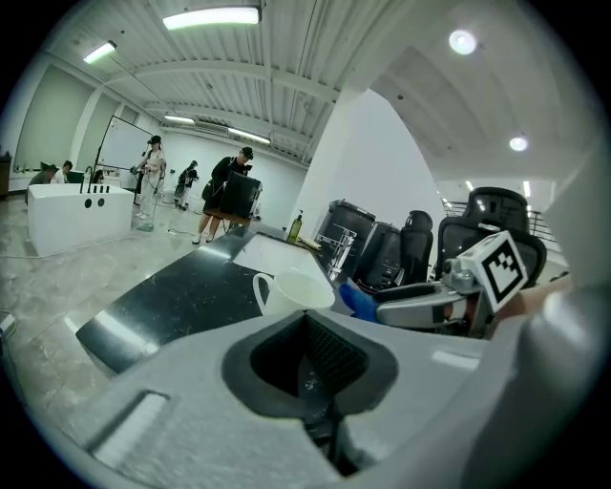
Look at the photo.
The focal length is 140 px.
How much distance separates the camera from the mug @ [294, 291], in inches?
7.8 in.
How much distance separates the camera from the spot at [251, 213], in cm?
189.4 cm.
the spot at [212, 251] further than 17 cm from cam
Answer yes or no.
Yes.
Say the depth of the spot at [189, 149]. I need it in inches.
139.5 in.
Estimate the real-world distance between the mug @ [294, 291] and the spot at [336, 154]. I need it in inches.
60.9 in.
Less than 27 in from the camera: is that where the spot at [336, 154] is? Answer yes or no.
No.
